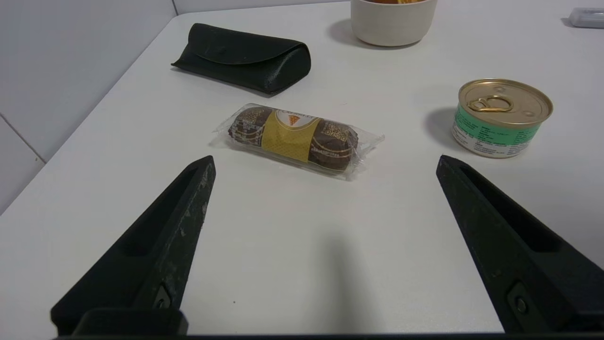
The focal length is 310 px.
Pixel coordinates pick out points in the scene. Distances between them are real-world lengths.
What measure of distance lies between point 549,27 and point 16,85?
0.613 m

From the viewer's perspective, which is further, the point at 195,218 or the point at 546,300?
the point at 195,218

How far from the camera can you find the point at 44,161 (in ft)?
0.945

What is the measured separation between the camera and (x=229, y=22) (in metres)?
0.512

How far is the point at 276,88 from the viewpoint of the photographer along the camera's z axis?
1.086ft

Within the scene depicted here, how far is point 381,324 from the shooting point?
0.166 m

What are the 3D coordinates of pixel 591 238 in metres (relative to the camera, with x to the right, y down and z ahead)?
(0.184, 0.045, 0.191)

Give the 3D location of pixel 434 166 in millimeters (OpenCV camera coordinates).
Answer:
(109, -1, 244)

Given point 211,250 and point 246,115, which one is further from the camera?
point 246,115

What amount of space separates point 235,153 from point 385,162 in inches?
5.14

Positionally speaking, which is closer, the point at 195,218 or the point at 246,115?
the point at 195,218

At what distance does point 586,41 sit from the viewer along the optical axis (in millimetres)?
370

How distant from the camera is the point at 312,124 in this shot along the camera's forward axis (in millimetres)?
239

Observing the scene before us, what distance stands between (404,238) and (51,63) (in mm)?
361

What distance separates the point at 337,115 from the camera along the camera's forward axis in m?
0.302

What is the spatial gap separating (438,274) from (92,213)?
25.4cm

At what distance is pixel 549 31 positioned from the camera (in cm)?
39.8

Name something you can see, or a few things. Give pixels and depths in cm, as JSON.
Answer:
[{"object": "bowl", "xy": [393, 25], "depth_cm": 36.8}]
